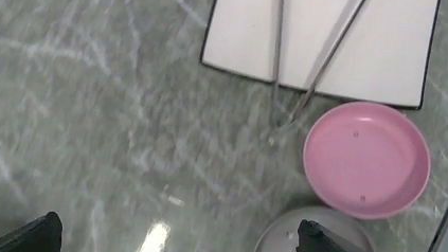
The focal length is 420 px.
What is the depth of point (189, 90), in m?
0.427
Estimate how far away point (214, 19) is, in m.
0.411
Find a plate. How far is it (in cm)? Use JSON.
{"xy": [366, 154], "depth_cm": 40.0}
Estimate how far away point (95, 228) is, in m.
0.420
